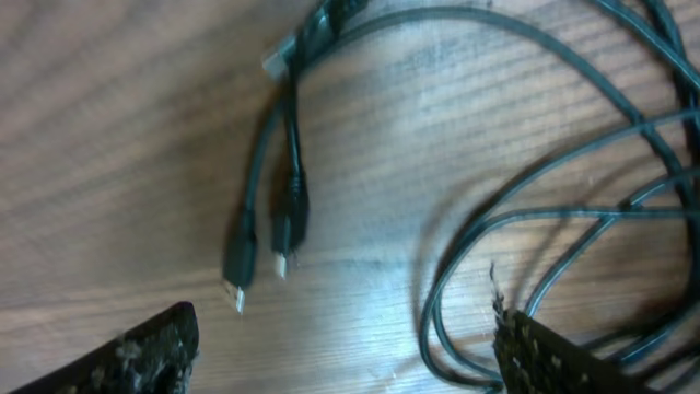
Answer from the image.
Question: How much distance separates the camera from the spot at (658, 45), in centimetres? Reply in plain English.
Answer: The spot at (658, 45) lies at roughly 13.2 centimetres from the camera.

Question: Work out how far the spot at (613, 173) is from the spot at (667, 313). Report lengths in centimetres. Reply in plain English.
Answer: The estimated distance from the spot at (667, 313) to the spot at (613, 173) is 9.2 centimetres.

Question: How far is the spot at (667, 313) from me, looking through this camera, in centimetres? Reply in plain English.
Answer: The spot at (667, 313) is at a depth of 18.3 centimetres.

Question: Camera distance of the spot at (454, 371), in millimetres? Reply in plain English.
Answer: The camera sees the spot at (454, 371) at a depth of 195 millimetres.

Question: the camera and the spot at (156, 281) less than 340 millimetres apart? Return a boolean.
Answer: True

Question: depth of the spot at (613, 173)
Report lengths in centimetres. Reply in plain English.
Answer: Looking through the camera, the spot at (613, 173) is about 15.3 centimetres away.

